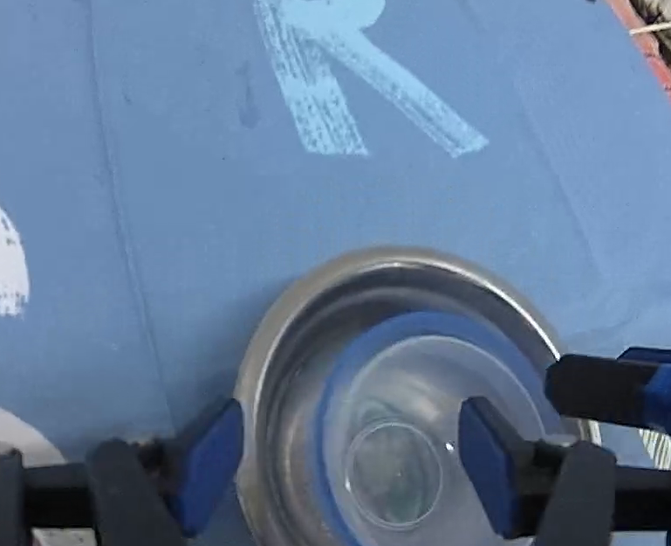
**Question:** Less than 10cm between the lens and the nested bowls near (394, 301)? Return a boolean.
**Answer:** false

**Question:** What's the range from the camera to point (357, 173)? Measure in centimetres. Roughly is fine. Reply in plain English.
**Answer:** The depth of point (357, 173) is 31cm.

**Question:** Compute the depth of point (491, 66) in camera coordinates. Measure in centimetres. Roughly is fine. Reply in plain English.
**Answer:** The distance from the camera to point (491, 66) is 40cm.

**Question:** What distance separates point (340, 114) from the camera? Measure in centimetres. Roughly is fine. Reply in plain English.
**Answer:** Seen from the camera, point (340, 114) lies at a depth of 32cm.

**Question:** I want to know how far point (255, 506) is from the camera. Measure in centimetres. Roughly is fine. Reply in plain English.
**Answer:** The distance between the lens and point (255, 506) is 17cm.

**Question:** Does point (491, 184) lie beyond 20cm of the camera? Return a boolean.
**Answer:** true

